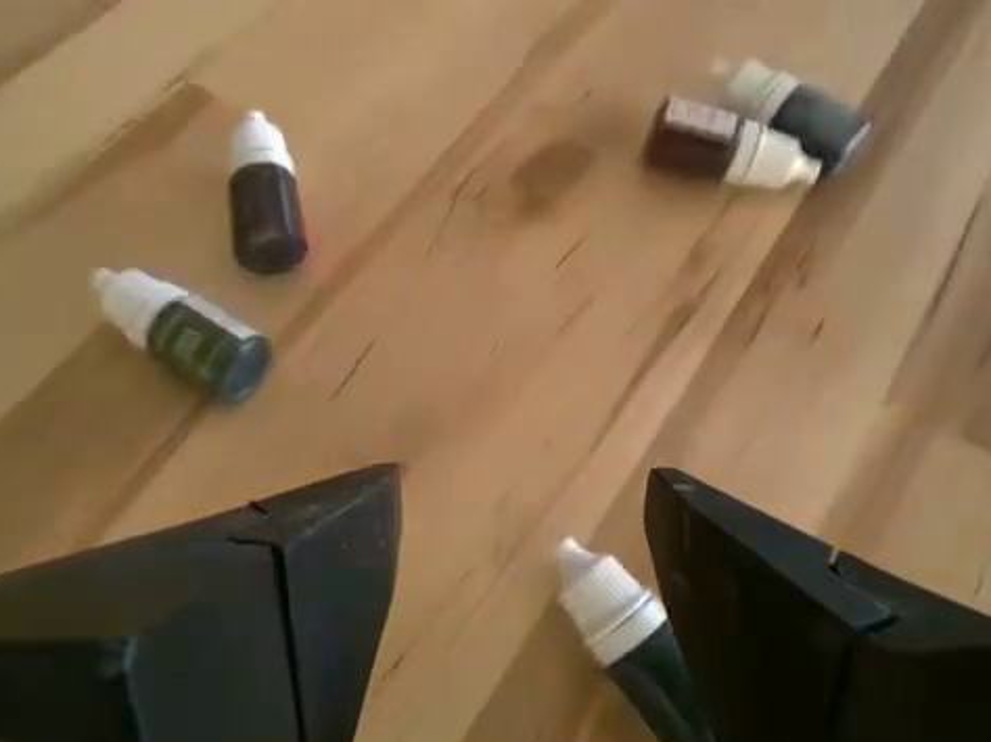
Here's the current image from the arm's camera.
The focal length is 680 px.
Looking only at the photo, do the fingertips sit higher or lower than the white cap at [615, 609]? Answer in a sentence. The fingertips are higher in the photo.
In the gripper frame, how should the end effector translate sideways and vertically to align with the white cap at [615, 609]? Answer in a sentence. The sideways and vertical offset from the gripper's axis to the white cap at [615, 609] is 2.0 centimetres right and 4.0 centimetres down.
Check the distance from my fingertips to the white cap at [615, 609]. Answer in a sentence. The white cap at [615, 609] sits 4.9 centimetres from the gripper's fingertips.
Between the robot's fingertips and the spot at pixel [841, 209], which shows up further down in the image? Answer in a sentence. In the image, the robot's fingertips appear further down.
